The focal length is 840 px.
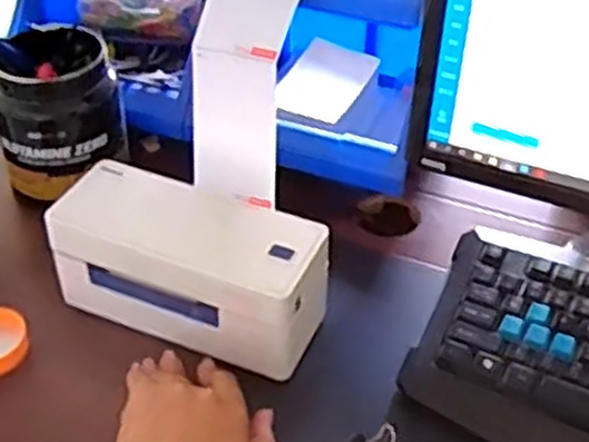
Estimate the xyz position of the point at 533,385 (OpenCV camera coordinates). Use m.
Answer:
(0.171, 0.117, 0.600)

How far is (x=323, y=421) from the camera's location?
599 mm

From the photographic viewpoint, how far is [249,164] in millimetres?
699

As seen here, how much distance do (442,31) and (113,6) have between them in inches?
17.33

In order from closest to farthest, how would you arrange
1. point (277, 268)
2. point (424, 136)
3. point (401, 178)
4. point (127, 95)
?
point (277, 268) → point (424, 136) → point (401, 178) → point (127, 95)

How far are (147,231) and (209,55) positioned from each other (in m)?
0.155

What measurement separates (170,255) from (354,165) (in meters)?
0.195

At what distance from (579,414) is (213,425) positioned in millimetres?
254

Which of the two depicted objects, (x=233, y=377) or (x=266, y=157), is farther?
(x=266, y=157)

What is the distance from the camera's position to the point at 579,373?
60.1 cm

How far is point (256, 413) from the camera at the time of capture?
580 mm

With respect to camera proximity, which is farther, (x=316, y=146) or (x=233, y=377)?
(x=316, y=146)

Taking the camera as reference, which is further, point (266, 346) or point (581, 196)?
point (581, 196)

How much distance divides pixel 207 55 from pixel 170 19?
0.282 meters

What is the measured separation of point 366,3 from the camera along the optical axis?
666mm

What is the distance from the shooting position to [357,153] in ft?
2.430

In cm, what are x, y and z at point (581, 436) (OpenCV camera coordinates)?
(19.7, 14.8, 57.7)

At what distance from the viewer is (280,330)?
0.587m

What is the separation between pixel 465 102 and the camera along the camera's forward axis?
0.639m

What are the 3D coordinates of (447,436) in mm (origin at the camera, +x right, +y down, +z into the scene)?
(106, 151, 589)

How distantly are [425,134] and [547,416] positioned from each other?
23.3 cm

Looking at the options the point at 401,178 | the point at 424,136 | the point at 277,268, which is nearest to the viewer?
the point at 277,268

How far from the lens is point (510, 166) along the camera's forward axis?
0.652 metres
